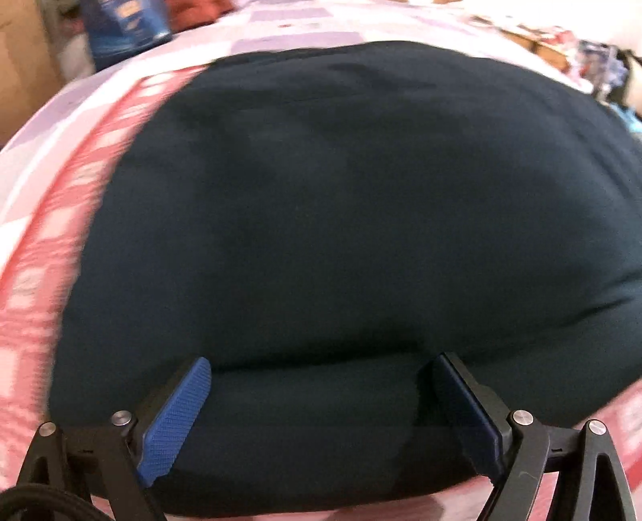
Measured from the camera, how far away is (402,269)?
11.8 centimetres

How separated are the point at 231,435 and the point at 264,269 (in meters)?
0.079

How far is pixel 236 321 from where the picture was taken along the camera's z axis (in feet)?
0.381

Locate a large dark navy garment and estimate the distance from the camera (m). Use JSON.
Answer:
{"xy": [340, 208], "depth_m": 0.131}

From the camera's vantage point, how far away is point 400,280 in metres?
0.117

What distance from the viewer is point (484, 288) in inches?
4.39

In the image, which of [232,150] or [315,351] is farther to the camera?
[232,150]

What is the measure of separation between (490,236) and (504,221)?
0.017 meters

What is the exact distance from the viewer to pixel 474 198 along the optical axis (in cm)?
12.8

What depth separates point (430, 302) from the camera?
0.112m

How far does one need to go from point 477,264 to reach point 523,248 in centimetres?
3.9

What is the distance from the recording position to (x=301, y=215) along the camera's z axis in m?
0.131

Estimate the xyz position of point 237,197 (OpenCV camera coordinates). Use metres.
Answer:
(-0.043, -0.039, 0.138)

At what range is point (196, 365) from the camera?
9.8 cm

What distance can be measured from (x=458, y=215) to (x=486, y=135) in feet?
0.284

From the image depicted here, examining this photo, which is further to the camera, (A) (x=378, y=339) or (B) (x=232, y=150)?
(B) (x=232, y=150)

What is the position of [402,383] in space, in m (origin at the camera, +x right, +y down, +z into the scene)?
(0.038, 0.052, 0.099)
